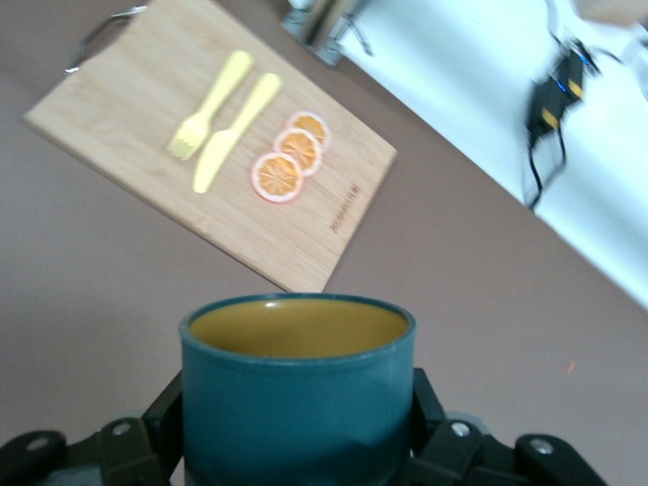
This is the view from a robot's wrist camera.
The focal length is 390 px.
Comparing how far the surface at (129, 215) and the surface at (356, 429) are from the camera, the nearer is the surface at (356, 429).
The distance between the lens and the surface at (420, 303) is 50.4 cm.
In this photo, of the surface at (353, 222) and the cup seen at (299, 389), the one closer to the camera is the cup seen at (299, 389).
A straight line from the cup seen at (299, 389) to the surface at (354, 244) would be 38.9 cm long.
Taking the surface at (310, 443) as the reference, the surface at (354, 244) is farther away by 38.4 cm.
